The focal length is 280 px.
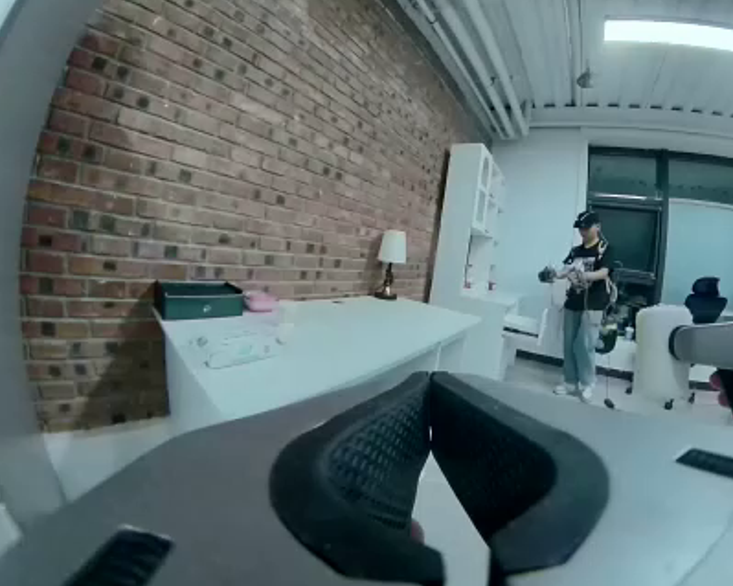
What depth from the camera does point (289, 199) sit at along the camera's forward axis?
1134 millimetres

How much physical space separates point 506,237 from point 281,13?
10.125 ft

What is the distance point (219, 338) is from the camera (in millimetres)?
604

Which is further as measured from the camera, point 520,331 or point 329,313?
point 520,331

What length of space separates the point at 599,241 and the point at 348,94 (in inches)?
88.25

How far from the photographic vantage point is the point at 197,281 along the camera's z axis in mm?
942

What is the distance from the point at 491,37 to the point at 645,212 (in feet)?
9.711

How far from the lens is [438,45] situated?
5.195 ft

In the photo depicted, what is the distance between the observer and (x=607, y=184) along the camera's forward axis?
2507mm

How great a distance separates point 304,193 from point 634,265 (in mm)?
3779

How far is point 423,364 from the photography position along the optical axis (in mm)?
1208

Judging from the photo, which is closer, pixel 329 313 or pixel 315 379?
pixel 315 379

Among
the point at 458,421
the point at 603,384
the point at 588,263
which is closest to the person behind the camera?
the point at 458,421

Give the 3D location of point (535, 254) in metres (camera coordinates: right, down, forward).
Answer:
(1.969, -0.406, 2.834)

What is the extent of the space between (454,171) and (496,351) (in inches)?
57.78

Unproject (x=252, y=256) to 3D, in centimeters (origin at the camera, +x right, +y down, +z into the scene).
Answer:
(-44.7, -13.3, 108.0)

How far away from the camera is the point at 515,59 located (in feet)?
5.961

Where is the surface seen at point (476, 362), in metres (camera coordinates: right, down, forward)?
(0.810, 0.553, 1.995)

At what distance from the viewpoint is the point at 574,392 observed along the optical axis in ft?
7.099

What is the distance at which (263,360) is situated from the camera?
0.664m

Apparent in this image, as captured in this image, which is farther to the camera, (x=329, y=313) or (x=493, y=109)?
(x=493, y=109)

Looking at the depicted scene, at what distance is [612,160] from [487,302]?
2894mm

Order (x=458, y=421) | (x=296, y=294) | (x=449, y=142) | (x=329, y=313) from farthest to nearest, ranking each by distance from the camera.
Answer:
(x=449, y=142) > (x=296, y=294) > (x=329, y=313) > (x=458, y=421)
